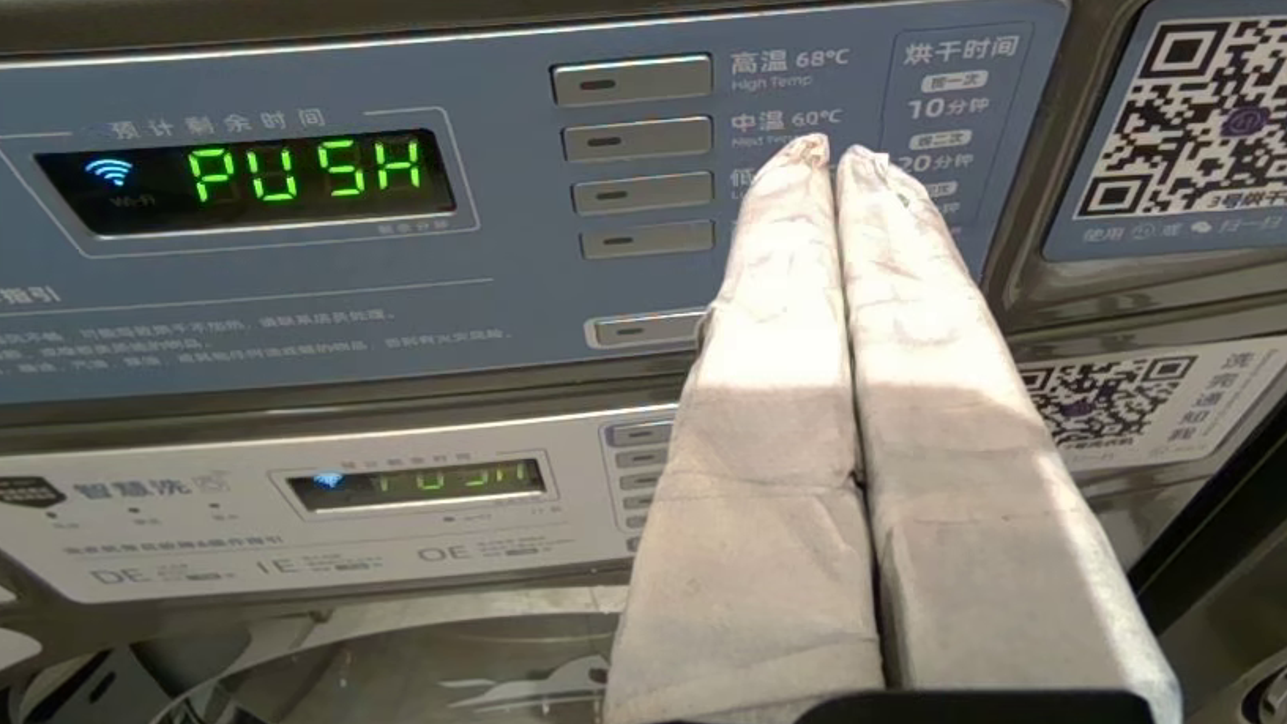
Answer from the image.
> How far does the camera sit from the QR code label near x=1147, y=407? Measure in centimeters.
34.2 centimeters.
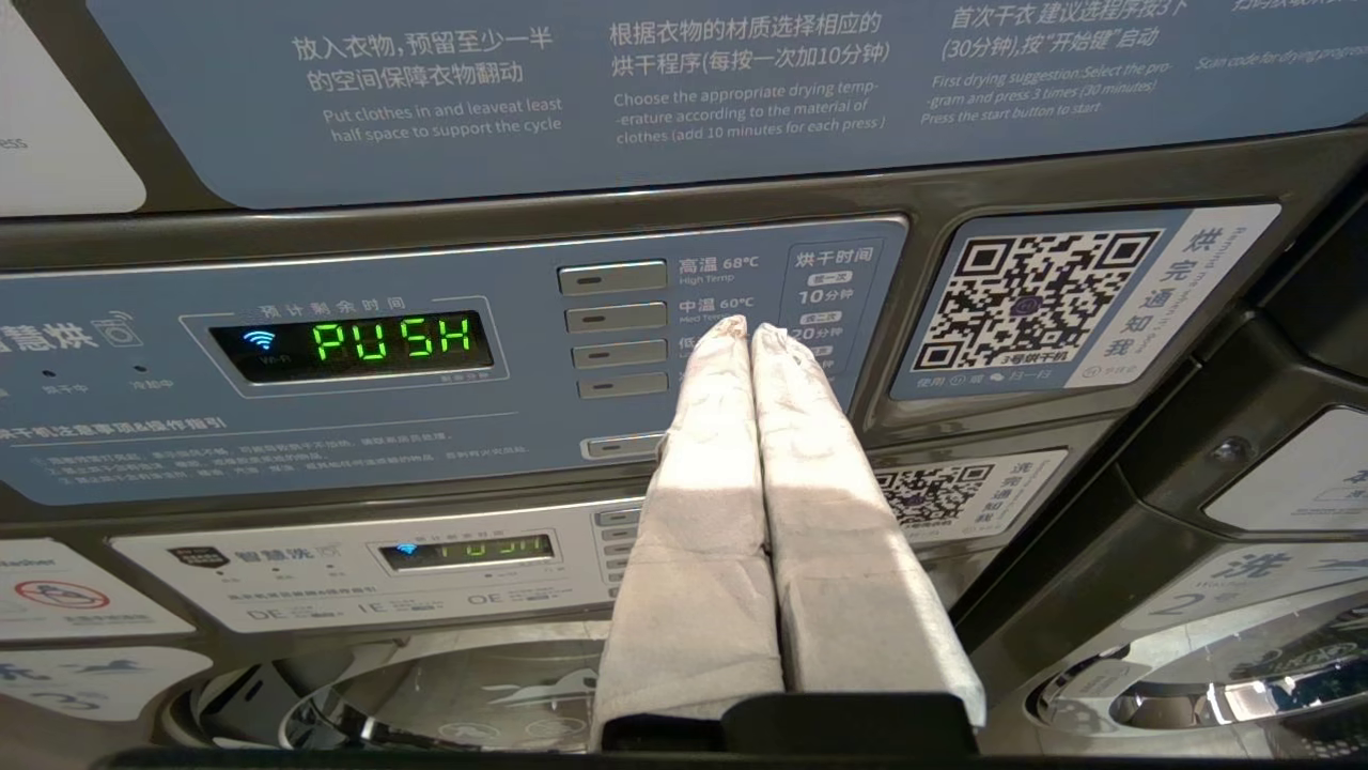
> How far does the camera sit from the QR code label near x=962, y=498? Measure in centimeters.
34.2 centimeters.
